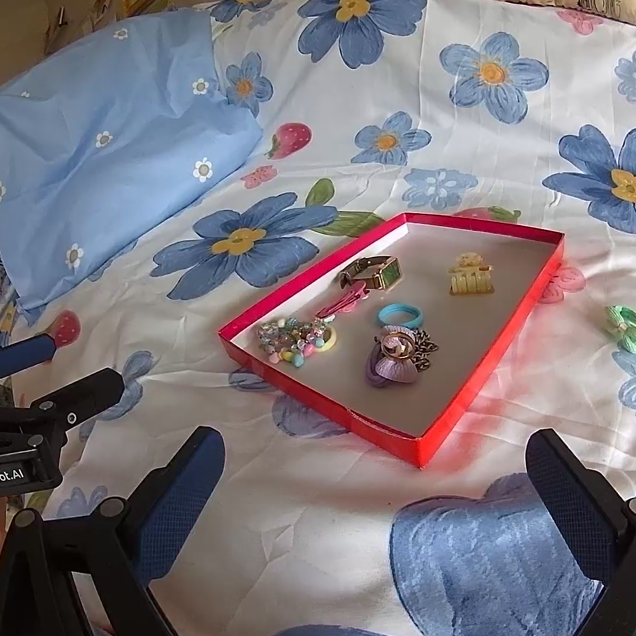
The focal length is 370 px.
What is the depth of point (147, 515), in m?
0.062
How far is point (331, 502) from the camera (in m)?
0.172
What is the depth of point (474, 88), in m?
0.495
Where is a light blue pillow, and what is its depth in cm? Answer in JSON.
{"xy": [117, 131], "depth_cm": 61.1}
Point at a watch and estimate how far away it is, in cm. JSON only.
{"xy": [382, 270], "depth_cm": 35.1}
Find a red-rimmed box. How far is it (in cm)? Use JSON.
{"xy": [405, 419], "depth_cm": 22.3}
